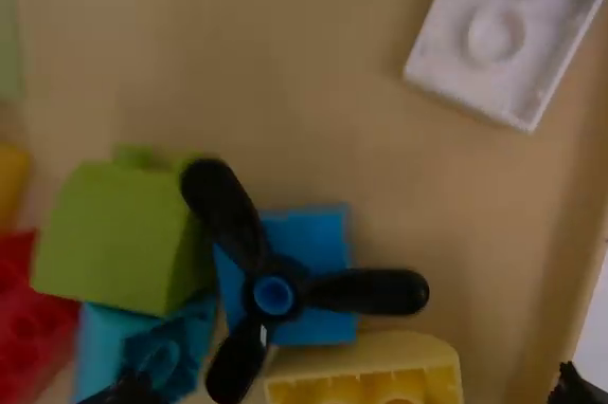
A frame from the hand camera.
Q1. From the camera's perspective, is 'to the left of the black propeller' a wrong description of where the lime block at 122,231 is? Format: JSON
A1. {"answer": "no"}

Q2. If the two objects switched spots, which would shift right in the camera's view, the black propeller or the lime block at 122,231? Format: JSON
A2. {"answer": "the lime block"}

